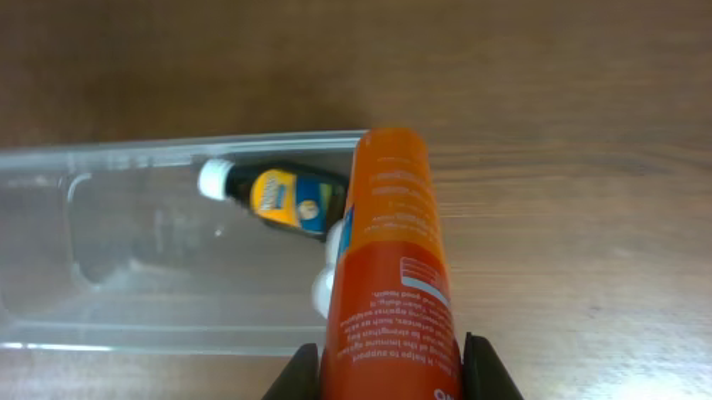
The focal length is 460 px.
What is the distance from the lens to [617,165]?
0.331 meters

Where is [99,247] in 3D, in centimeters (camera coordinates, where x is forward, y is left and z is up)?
(40.1, 22.1, -4.1)

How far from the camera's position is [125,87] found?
38.6cm

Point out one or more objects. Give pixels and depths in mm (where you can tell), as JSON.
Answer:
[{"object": "container", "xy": [60, 159]}, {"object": "orange tube", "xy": [390, 273], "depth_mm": 93}]

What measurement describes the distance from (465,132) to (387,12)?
0.358 ft

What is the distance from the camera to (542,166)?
339mm

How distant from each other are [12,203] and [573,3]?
17.82 inches

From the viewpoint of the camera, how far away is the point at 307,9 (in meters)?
0.358

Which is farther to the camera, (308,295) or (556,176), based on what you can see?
(308,295)

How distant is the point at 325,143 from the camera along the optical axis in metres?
0.293

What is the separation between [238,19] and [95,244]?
228 mm

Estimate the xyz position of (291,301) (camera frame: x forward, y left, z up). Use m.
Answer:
(0.379, 0.053, -0.083)

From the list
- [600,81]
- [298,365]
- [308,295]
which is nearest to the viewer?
[298,365]

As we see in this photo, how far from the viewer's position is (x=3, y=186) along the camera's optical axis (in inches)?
13.93

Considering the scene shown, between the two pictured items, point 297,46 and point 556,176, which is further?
point 297,46

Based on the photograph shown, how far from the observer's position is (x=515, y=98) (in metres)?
0.339

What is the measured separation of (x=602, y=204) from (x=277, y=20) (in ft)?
0.934

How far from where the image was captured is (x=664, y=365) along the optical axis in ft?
1.102
